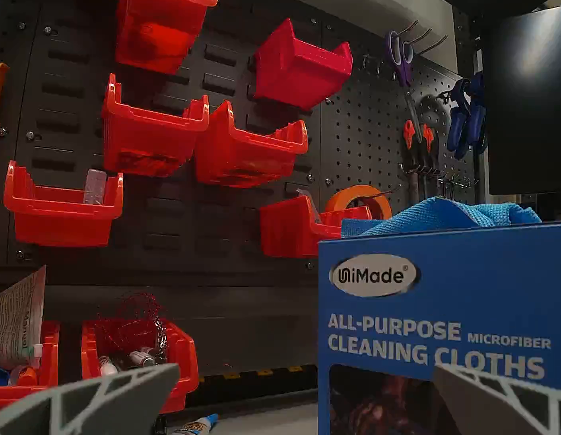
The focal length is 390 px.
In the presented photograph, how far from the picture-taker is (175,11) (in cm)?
44.0

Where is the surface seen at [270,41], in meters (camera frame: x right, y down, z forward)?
(-0.016, -0.266, 0.593)

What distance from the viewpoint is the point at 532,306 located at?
0.479 ft

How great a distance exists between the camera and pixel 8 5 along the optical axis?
0.48 metres

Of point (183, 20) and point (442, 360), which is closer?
point (442, 360)

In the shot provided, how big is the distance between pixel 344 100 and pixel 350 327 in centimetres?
60.7

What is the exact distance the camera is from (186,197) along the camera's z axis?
56.8cm

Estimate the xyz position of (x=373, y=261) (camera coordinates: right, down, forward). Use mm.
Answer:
(51, 23, 208)

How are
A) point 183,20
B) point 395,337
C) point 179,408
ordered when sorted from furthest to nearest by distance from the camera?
point 183,20 → point 179,408 → point 395,337

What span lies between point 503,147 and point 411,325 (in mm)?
665

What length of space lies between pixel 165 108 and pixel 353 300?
1.513 ft

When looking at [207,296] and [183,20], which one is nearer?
[183,20]

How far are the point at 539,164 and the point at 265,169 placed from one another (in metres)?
0.53

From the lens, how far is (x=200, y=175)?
1.811 feet

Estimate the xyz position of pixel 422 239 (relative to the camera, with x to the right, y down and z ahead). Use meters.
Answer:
(0.071, 0.010, 0.189)

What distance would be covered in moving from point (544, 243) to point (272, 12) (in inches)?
26.31

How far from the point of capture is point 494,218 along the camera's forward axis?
239 millimetres

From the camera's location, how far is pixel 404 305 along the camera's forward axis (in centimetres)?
19.0

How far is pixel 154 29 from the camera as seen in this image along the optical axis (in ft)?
1.49

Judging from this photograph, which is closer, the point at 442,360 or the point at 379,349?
the point at 442,360

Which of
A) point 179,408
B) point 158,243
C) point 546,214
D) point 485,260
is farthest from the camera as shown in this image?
point 546,214

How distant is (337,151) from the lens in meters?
0.72

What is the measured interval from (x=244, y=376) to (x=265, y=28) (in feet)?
1.93
